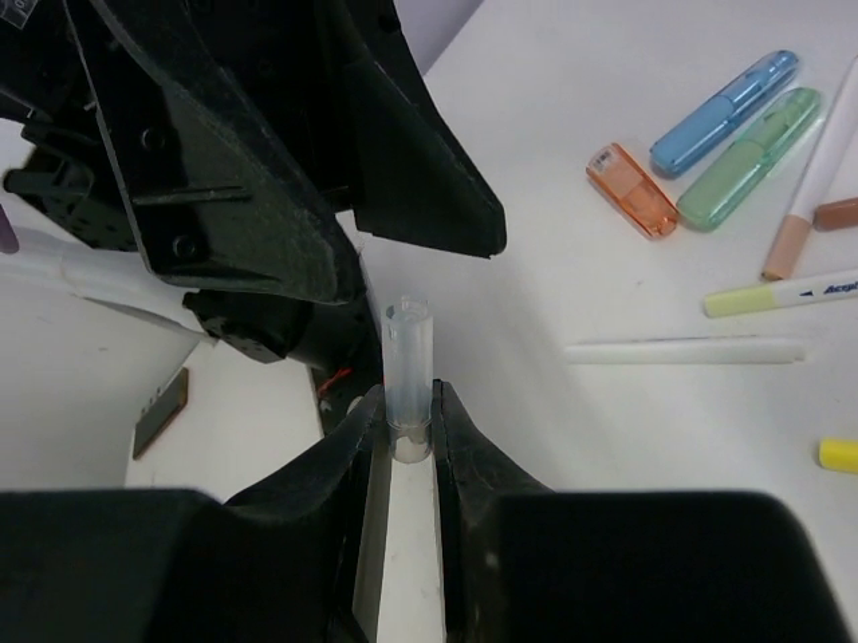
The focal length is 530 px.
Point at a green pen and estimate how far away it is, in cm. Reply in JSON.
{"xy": [748, 160], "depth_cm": 27.6}
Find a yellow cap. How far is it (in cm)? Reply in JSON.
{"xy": [758, 298], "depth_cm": 25.1}
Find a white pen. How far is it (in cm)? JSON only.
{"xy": [838, 130], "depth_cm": 25.4}
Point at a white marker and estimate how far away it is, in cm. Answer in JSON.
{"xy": [821, 288], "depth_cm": 23.1}
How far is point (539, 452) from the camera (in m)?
0.32
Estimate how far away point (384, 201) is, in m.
0.17
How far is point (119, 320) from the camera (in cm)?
79.4
